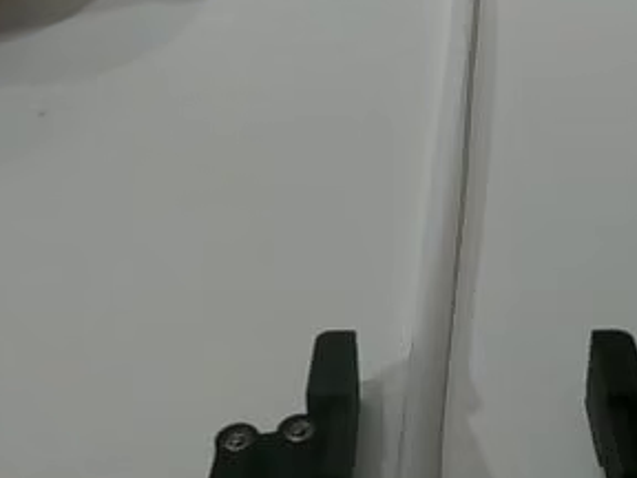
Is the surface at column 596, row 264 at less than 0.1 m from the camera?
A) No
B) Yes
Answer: A
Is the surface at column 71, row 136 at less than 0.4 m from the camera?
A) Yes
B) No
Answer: A
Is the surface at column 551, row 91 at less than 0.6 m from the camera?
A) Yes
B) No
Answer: A
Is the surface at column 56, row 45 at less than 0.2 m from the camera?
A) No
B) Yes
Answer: A
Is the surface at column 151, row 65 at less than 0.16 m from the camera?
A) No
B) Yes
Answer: A
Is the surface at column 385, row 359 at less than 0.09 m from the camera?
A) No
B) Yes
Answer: A
